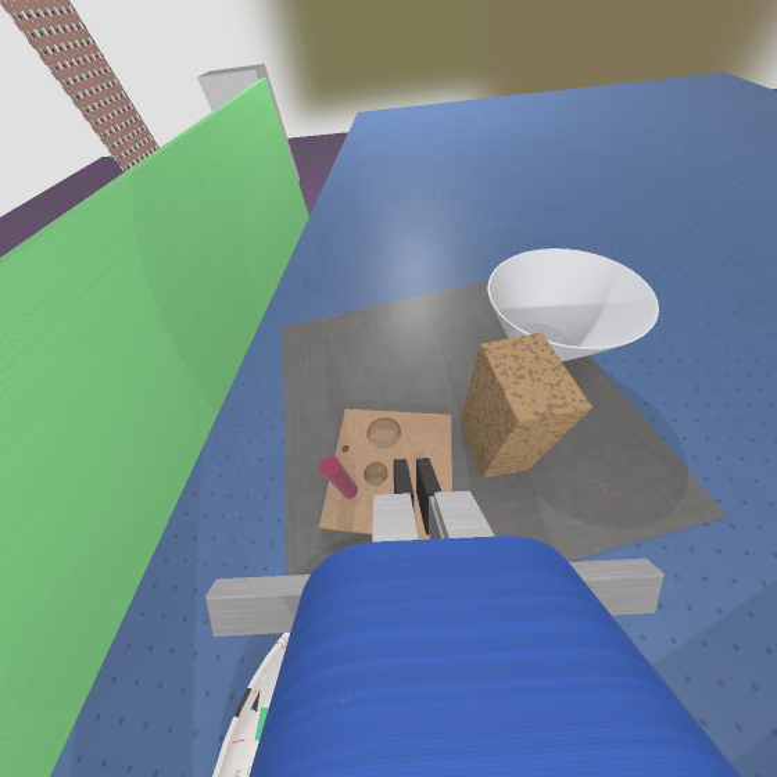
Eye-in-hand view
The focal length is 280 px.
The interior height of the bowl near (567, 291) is 2.8 inches.
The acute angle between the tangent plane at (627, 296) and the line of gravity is 29°.
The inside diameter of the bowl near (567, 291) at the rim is 5.7 inches.
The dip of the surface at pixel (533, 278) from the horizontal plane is 60°.
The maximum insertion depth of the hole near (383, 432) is 0.3 inches.
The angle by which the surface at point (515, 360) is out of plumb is 90°.
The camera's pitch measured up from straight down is 34°.
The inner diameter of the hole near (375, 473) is 0.9 inches.
